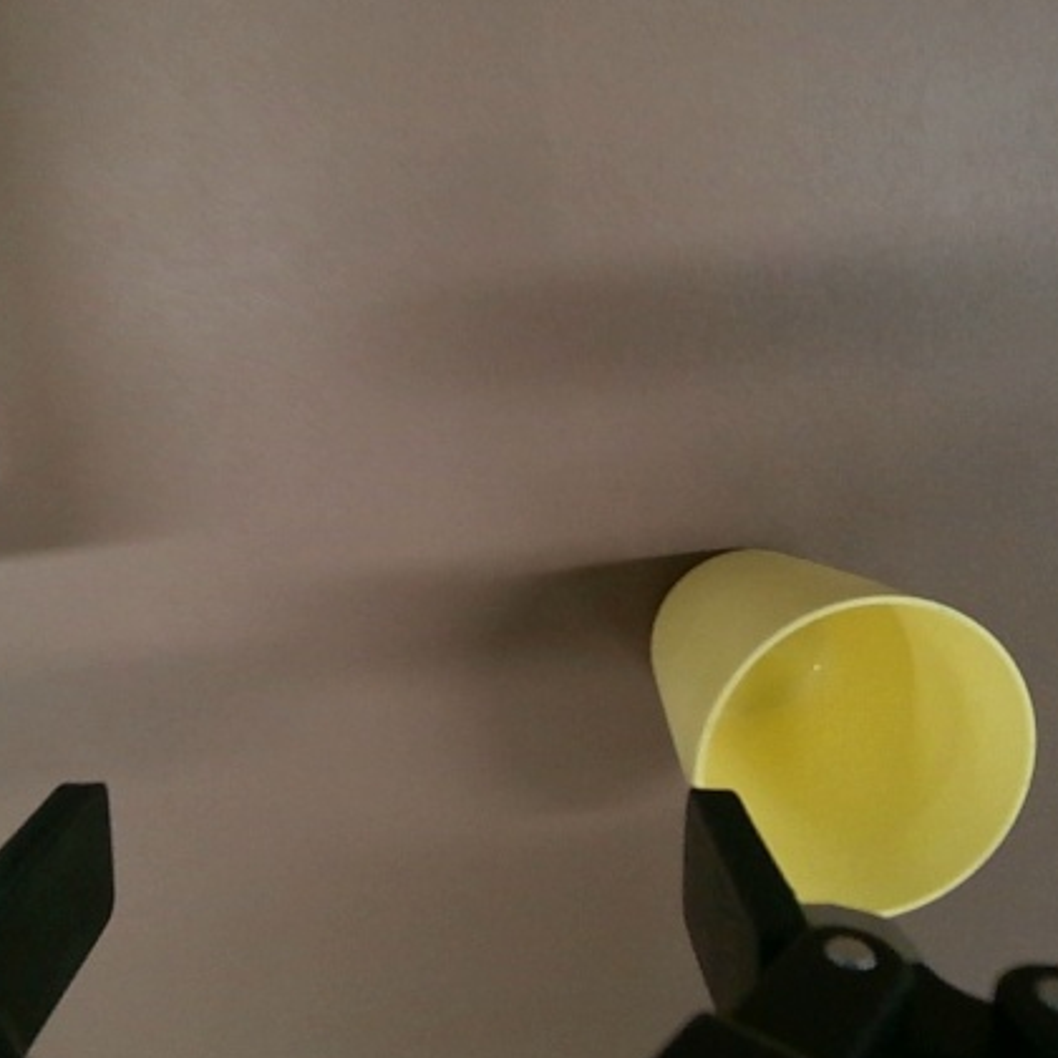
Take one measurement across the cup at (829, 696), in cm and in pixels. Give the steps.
Physical span ≈ 9.5 cm
Endpoints: (704, 565), (984, 858)
Span in the image = √((984 - 704)² + (858 - 565)²) = 405 px
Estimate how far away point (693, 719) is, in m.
0.217
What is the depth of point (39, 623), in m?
0.279
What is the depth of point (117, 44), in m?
0.252
